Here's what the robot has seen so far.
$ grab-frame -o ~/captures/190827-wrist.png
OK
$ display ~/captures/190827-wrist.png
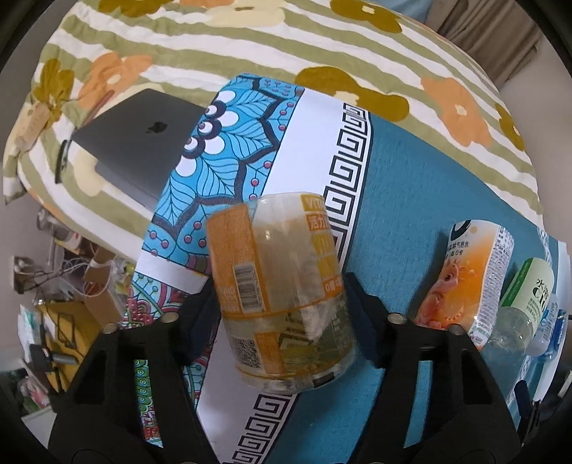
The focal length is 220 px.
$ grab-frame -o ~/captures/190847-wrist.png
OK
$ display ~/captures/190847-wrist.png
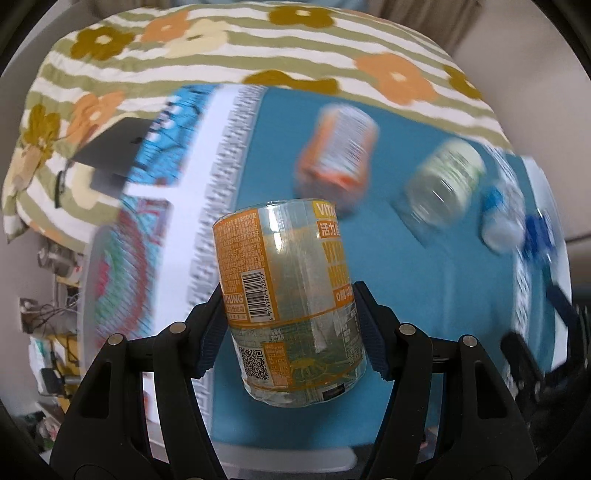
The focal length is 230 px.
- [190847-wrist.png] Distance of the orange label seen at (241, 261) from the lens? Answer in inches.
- ~3.2 inches
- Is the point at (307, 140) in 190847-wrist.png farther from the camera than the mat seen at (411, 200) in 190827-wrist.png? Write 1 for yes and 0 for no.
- 1
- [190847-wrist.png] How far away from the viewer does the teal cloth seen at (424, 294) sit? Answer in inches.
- ~7.8 inches
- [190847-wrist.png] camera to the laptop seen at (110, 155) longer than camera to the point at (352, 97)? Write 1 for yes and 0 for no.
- 0
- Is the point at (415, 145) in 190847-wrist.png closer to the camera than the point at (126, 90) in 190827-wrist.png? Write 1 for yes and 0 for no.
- 1
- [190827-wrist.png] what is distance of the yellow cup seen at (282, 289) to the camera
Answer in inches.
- ~3.1 inches
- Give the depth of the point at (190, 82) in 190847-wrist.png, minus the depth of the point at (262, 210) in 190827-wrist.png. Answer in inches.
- 16.0 inches
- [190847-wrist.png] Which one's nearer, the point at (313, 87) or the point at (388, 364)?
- The point at (388, 364)
